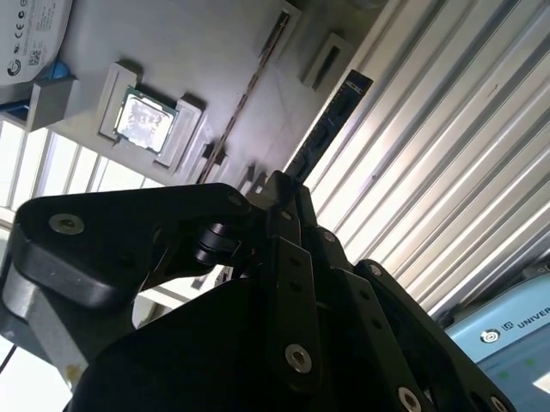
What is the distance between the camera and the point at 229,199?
11.1cm

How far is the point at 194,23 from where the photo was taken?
0.712 feet

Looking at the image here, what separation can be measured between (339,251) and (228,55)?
0.17 meters

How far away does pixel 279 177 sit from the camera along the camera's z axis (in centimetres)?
15.0

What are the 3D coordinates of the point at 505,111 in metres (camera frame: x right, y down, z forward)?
(0.170, -0.069, 0.247)

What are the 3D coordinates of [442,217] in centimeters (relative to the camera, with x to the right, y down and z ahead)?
(14.4, 1.0, 29.0)

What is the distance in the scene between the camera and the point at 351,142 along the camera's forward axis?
0.856ft

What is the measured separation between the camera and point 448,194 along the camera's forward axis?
28.0 cm

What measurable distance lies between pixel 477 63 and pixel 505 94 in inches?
1.31

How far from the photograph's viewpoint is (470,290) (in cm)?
32.7

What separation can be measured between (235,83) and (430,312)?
28.8 centimetres

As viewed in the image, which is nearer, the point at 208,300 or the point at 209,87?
the point at 208,300

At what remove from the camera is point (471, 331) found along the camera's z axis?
31.0 cm

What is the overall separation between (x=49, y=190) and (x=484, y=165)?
0.36 m

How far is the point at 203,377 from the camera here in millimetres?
61

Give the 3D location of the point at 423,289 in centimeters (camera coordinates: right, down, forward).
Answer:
(14.4, 8.2, 32.8)

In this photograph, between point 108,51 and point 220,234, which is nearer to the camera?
point 220,234

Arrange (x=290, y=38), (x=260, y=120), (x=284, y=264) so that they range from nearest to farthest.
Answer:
1. (x=284, y=264)
2. (x=290, y=38)
3. (x=260, y=120)

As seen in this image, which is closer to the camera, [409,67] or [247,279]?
[247,279]

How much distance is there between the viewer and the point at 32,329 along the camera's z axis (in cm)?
7.2

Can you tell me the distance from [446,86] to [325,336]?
0.23 meters

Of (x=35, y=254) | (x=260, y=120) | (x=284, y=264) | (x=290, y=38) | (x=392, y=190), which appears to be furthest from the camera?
(x=392, y=190)

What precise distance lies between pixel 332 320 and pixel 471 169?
23.8 cm
